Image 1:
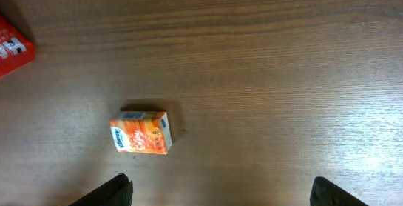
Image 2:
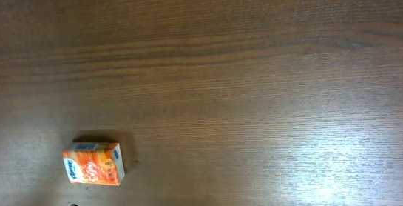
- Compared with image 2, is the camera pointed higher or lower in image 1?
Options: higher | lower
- lower
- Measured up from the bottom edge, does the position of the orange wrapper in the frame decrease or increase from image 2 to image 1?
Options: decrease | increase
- increase
